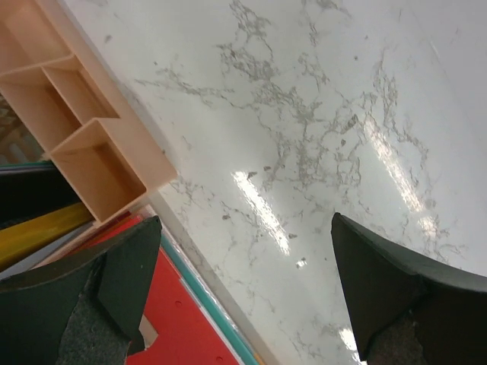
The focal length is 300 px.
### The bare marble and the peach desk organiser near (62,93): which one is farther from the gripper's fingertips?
peach desk organiser

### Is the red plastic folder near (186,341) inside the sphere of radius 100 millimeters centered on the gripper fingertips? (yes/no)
No.

